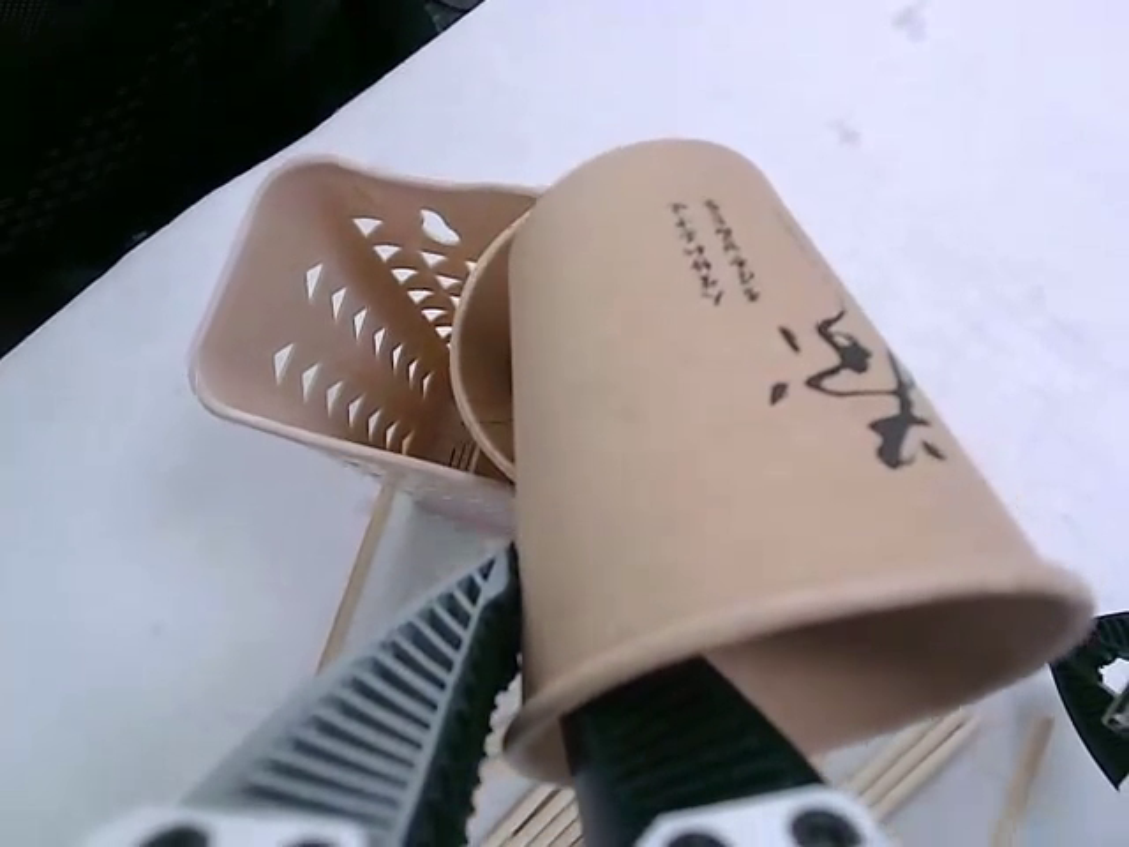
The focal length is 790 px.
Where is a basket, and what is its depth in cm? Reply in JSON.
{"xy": [323, 336], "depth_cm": 25.5}
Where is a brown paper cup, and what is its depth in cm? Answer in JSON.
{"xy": [747, 493], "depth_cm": 9.3}
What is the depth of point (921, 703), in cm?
13.9
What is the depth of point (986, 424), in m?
0.32
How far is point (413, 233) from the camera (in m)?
0.24
